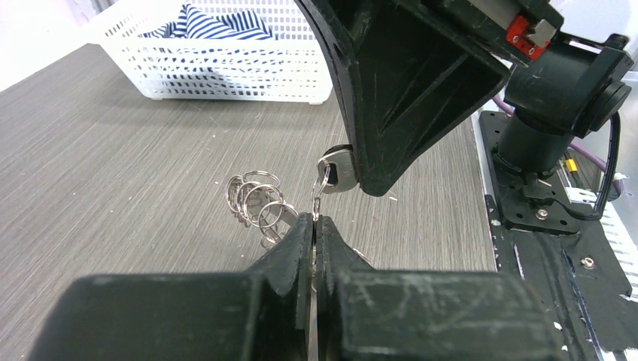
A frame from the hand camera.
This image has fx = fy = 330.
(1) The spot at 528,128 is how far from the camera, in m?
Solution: That's 0.325 metres.
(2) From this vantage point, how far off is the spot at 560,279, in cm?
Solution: Depth: 27.8 centimetres.
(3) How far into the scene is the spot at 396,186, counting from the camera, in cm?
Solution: The spot at 396,186 sits about 35.7 centimetres away.
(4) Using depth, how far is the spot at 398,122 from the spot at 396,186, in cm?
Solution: 22.8 centimetres or so.
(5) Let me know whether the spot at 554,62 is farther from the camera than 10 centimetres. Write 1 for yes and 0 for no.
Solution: 1
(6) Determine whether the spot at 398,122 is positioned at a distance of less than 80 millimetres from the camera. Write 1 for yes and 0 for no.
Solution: 0
